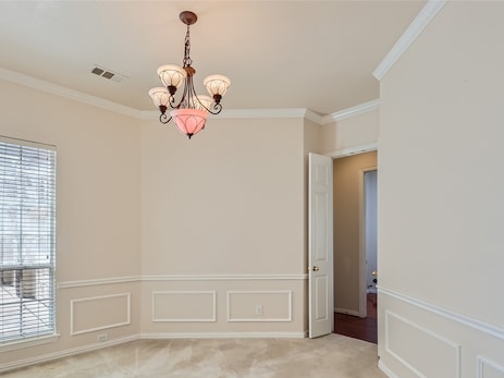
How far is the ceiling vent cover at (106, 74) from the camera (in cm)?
347.1
